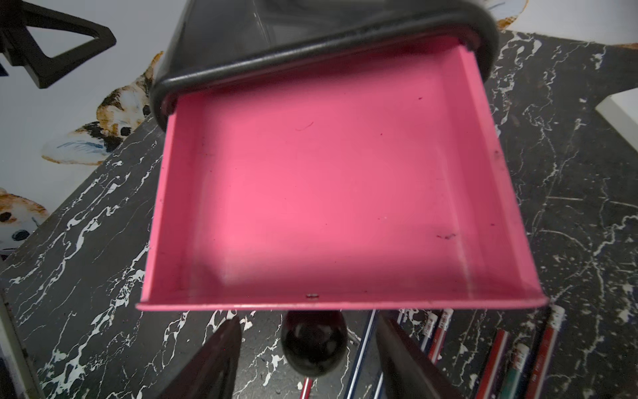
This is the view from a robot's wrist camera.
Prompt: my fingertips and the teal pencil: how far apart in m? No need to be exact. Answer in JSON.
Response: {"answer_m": 0.19}

